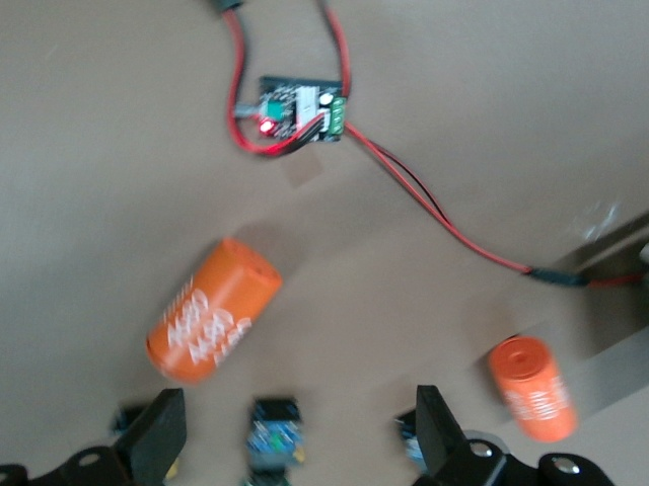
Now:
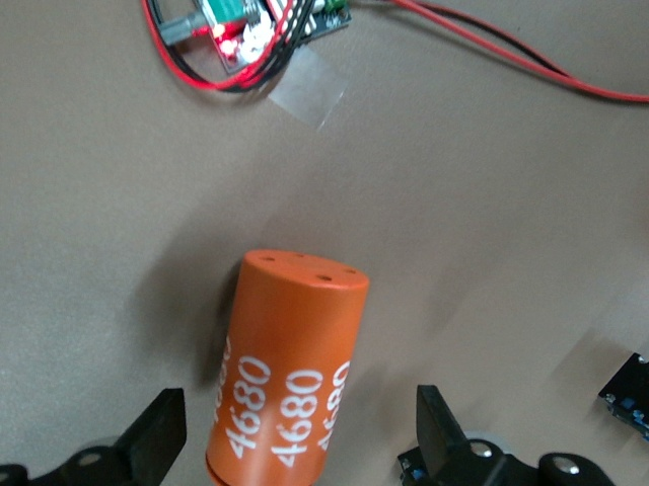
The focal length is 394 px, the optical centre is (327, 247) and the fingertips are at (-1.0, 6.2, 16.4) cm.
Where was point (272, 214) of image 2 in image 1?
[248, 222]
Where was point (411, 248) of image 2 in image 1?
[317, 276]
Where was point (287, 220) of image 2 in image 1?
[255, 229]
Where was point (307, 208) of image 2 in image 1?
[269, 228]
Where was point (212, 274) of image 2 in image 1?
[198, 240]
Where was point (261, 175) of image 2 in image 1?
[251, 199]
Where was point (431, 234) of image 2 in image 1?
[333, 273]
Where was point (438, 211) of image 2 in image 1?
[342, 262]
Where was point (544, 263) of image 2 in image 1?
[393, 321]
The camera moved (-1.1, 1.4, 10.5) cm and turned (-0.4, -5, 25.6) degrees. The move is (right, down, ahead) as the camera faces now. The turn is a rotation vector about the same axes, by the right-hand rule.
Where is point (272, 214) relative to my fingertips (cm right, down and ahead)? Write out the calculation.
Match in image 1: (248, 222)
Lens distortion: small
Without the rotation = (248, 222) rotated by (0.4, 5, -25.6) degrees = (279, 248)
Parallax in y = 248 - 214 = 34 px
Pixels from centre = 248 - 247 = 1 px
Depth = (focal length * move down - pixels from centre * move ahead) / parallax = (394 * 1.4 - 1 * 10.5) / 34 = (551.6 - 10.5) / 34 = 541.1 / 34 = 15.9 cm
Right of the camera = (x - centre x) * depth / focal length = (272 - 327) * 15.9 / 394 = -2.2 cm
Down from the camera = (y - centre y) * depth / focal length = (214 - 247) * 15.9 / 394 = -1.3 cm
Offset = (right, down, depth) - fingertips = (-2.2, -1.3, 15.9) - (-1.0, 6.2, 16.4) = (-1.2, -7.5, -0.5) cm
If I closed now, would that point be between the fingertips? no
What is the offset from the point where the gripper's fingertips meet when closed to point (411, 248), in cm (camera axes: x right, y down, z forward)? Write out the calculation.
Match in image 1: (317, 276)
Lens distortion: small
Without the rotation = (317, 276) rotated by (0.4, 5, -25.6) degrees = (363, 267)
Parallax in x = 363 - 411 = -48 px
Pixels from centre = 363 - 327 = 36 px
Depth = (focal length * move right - pixels from centre * move ahead) / parallax = (394 * (-1.1) - 36 * 10.5) / (-48) = (-433.4 - 378) / (-48) = -811.4 / (-48) = 16.9 cm
Right of the camera = (x - centre x) * depth / focal length = (411 - 327) * 16.9 / 394 = 3.6 cm
Down from the camera = (y - centre y) * depth / focal length = (248 - 247) * 16.9 / 394 = 0.0 cm
Offset = (right, down, depth) - fingertips = (3.6, 0.0, 16.9) - (-1.0, 6.2, 16.4) = (4.6, -6.2, 0.5) cm
If I closed now, would that point be between the fingertips? no
